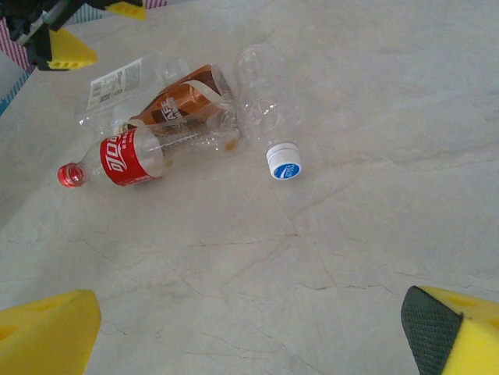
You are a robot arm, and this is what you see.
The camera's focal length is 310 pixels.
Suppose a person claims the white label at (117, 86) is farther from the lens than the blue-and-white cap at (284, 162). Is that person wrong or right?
right
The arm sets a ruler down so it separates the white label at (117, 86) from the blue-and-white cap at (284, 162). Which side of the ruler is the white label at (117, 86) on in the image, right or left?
left
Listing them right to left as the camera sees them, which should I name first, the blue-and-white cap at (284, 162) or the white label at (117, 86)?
the blue-and-white cap
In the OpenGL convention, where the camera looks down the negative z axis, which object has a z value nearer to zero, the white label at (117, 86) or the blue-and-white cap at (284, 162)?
the blue-and-white cap
